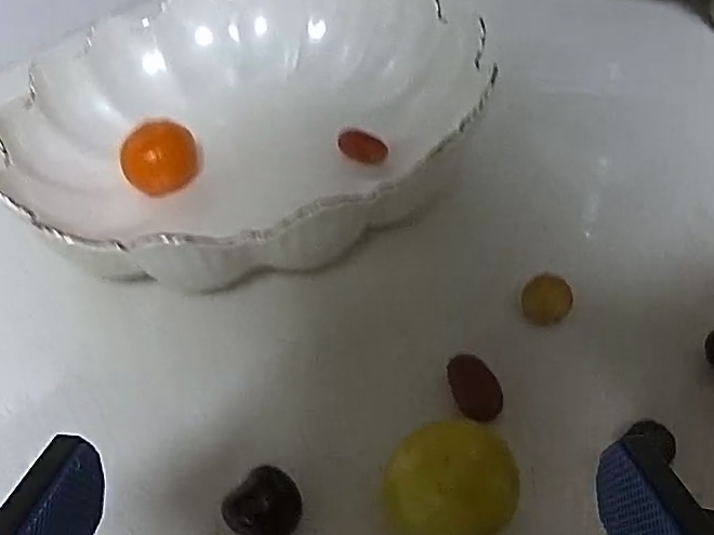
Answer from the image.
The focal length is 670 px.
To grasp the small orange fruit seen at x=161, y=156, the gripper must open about five centimetres.
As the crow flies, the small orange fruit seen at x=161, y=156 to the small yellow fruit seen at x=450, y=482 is twenty-four centimetres.
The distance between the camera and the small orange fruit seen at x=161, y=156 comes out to thirty-six centimetres.
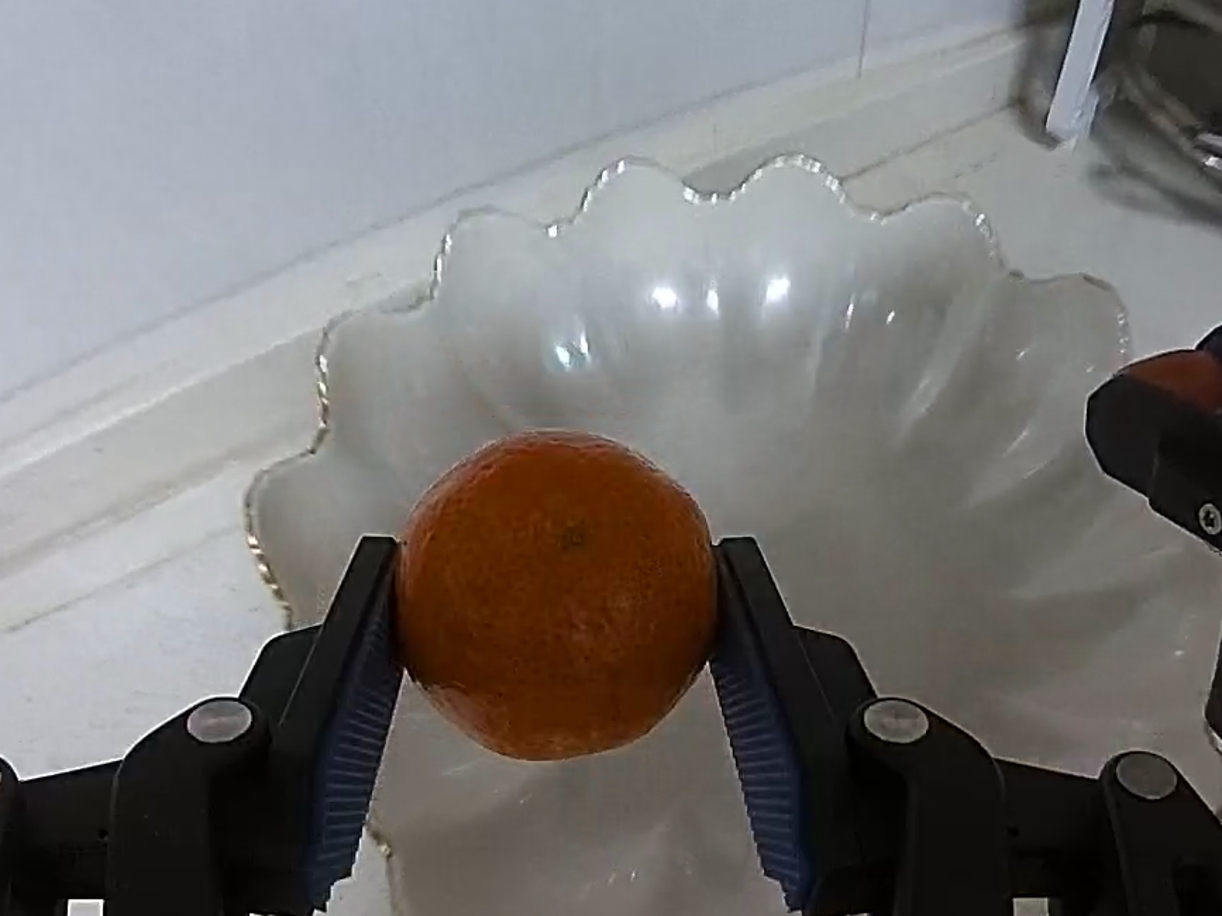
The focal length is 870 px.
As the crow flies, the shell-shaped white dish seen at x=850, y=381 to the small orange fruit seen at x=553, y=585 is twenty-four centimetres.
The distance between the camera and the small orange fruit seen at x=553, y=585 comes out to ten centimetres.
